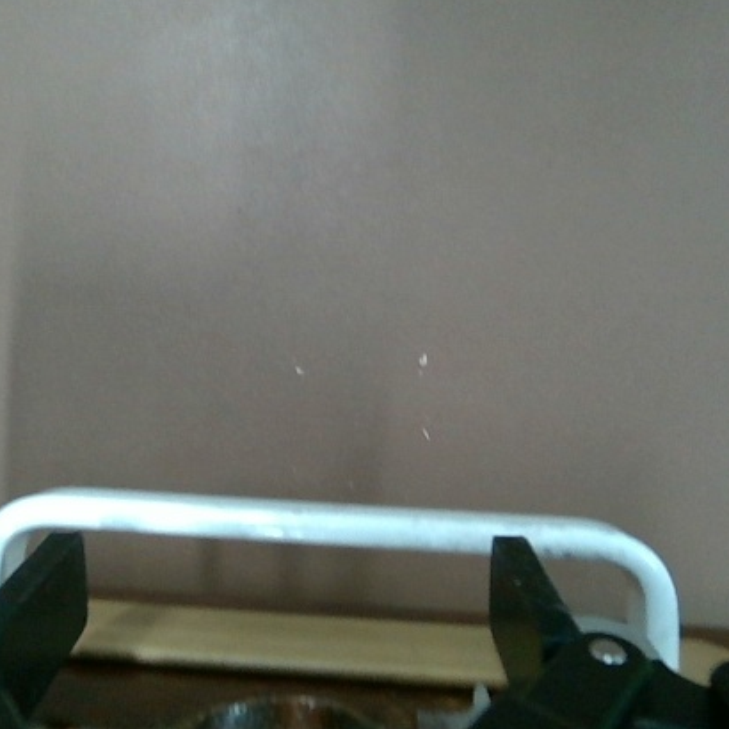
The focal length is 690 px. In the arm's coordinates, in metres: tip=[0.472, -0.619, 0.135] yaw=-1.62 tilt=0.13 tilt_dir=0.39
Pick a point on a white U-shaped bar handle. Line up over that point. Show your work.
White U-shaped bar handle: at (2, 548)
Where the gripper would land: (327, 461)
Offset right in the picture ≈ -0.070 m
Offset up in the picture ≈ 0.005 m, ignoring height (the point only appears below the landing spot because of the viewpoint)
Picture right, in the arm's axes = (cos(yaw), sin(yaw)) = (cos(-1.62), sin(-1.62)) = (-0.049, -0.999)
Picture up, in the arm's axes = (-sin(yaw), cos(yaw)) = (0.999, -0.049)
Move = offset right × picture right + offset up × picture up = -0.070 × (-0.049, -0.999) + 0.005 × (0.999, -0.049) = (0.008, 0.070) m
Goal = tip + move = (0.472, -0.619) + (0.008, 0.070) = (0.480, -0.549) m
Length of the move = √(0.008² + 0.070²) = 0.070 m
Lined up to begin with (within 0.02 m)? 0.070 ≥ 0.02, so no
